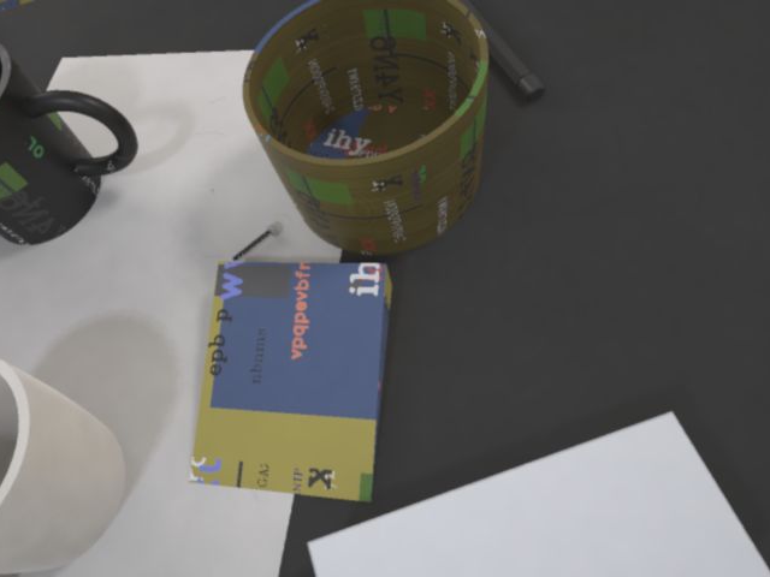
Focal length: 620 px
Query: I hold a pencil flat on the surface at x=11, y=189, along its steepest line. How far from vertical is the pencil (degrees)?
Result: 1
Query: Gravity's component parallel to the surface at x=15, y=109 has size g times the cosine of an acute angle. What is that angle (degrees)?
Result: 1
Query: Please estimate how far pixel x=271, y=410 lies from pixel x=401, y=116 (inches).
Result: 6.6
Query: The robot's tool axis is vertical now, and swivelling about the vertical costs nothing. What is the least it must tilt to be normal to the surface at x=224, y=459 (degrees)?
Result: 12
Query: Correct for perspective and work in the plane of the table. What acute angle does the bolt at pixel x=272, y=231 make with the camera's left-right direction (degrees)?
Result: 40
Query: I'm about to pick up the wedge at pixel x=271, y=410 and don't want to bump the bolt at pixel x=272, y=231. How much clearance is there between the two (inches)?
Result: 0.4
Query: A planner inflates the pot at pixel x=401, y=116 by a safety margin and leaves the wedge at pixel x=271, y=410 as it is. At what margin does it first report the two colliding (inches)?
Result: 0.6
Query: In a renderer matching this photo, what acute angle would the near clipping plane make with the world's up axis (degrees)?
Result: 62
